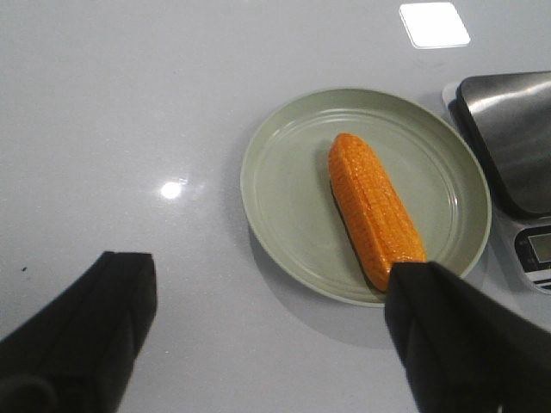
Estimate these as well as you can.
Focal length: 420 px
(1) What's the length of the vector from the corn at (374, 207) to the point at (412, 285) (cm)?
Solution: 21.4 centimetres
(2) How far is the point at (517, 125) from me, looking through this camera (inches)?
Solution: 14.3 inches
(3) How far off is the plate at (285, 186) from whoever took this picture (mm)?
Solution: 349 millimetres
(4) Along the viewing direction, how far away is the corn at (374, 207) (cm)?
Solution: 30.6 centimetres
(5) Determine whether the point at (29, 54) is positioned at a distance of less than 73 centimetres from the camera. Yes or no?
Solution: yes
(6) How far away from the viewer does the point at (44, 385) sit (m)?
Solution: 0.066 metres
